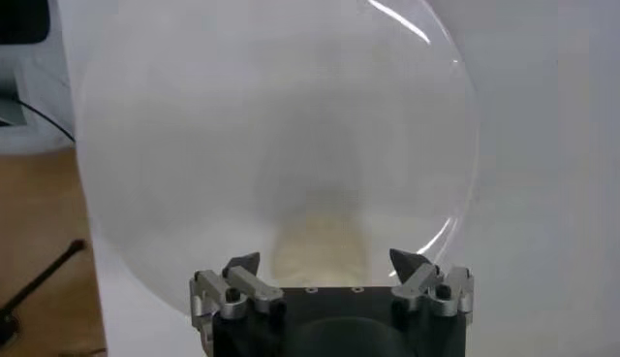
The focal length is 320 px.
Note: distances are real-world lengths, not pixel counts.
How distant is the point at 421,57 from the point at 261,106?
0.471 ft

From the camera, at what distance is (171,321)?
26.2 centimetres

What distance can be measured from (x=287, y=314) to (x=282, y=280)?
130mm

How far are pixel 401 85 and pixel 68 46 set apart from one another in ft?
0.879

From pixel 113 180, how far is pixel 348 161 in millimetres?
186

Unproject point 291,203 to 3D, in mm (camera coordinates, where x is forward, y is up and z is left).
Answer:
(274, -16, 18)

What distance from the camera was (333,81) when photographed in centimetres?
27.1

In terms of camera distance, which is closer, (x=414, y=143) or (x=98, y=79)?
(x=98, y=79)

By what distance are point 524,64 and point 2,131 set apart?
963 mm

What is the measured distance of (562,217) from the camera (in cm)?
32.6

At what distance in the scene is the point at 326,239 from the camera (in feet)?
0.920

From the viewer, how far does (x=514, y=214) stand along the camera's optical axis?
31.5 centimetres

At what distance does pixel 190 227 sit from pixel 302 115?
130 mm

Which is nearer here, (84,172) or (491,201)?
(84,172)

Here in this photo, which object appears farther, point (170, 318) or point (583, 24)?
point (583, 24)

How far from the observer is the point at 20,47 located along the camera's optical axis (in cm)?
66.3

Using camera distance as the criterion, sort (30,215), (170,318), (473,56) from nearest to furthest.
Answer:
(170,318) → (473,56) → (30,215)

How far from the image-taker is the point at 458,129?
0.283m

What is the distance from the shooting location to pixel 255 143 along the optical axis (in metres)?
0.265

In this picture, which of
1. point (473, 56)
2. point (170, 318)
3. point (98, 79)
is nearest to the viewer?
point (98, 79)

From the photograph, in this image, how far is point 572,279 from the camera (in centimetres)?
33.5

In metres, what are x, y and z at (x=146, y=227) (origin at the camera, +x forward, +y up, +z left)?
(0.247, -0.033, 0.129)

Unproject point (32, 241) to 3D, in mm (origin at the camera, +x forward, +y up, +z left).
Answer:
(915, -163, 811)
